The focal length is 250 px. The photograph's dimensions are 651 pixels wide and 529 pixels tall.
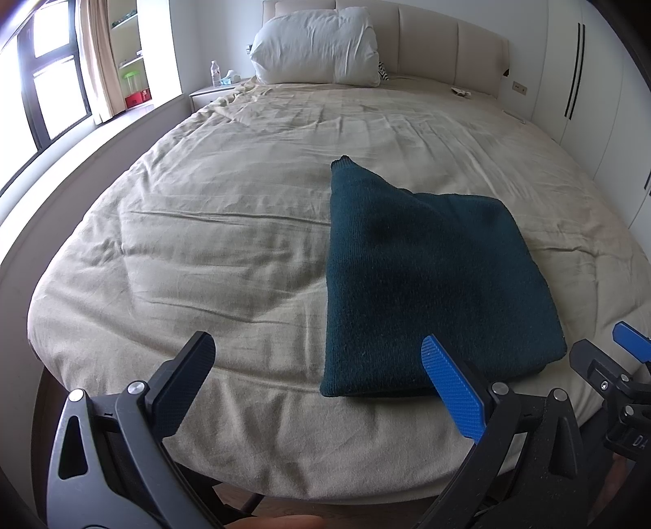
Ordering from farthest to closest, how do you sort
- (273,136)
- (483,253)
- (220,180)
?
(273,136)
(220,180)
(483,253)

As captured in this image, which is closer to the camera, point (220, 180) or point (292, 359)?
point (292, 359)

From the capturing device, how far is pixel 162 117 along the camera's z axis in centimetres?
129.0

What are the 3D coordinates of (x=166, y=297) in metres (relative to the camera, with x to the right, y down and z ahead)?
(-0.150, 0.035, 0.212)

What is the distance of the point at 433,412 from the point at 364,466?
0.07m

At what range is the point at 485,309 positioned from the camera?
7.53 inches

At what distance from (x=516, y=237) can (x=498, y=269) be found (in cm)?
6.9

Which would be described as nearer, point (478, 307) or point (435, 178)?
point (478, 307)

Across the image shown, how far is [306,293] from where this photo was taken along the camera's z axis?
0.22 metres

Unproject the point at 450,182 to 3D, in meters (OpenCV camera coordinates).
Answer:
(0.219, -0.132, 0.364)

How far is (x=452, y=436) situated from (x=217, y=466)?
173 mm

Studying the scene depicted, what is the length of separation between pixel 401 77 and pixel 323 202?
1601 millimetres

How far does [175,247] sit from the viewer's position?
25.6cm

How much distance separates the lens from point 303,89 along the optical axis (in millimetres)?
847

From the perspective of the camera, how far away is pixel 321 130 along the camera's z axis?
1.620 ft

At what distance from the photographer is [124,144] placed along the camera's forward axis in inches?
42.19

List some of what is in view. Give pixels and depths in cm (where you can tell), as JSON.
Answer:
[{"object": "dark green sweater", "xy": [415, 277], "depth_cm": 19.2}, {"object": "bed", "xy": [228, 252], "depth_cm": 25.0}, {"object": "window", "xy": [49, 81]}, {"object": "big white pillow", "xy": [317, 45], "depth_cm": 82.4}, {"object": "nightstand", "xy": [208, 95], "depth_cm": 133.8}, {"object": "padded headboard", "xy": [452, 45]}]

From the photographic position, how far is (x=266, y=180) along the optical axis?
344 millimetres
